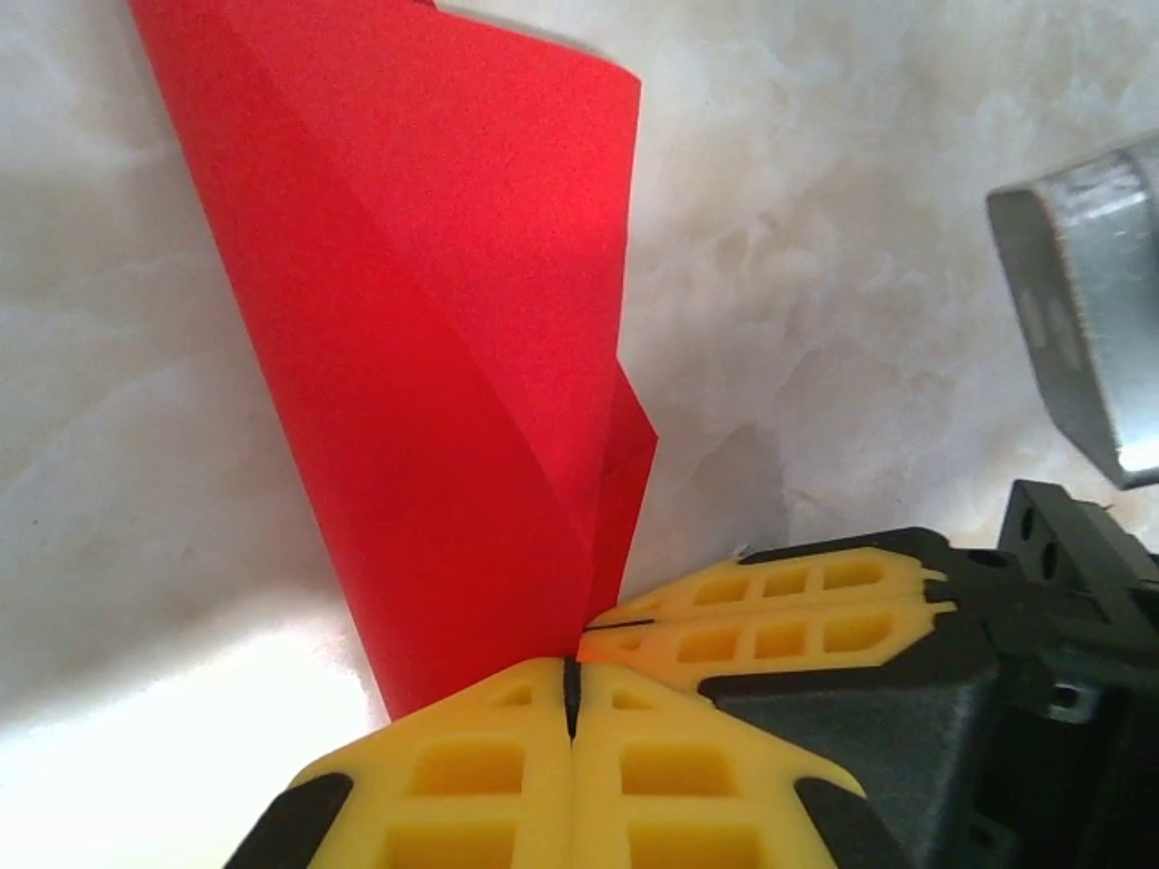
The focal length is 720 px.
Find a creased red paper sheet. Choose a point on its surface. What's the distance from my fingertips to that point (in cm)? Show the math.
Where the fingertips would meet: pixel (573, 700), depth ≈ 9.4 cm
Creased red paper sheet: pixel (411, 171), depth ≈ 11.0 cm
Ahead = object depth - fingertip depth = 11.0 - 9.4 = 1.6 cm
Right of the fingertips ≈ -2.5 cm
Down from the fingertips ≈ -7.6 cm
Straight-line distance = √(ahead² + right² + down²) = √(1.6² + (-2.5)² + (-7.6)²) = 8.2 cm
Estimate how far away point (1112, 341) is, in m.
0.08
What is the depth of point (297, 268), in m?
0.10
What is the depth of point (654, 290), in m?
0.14
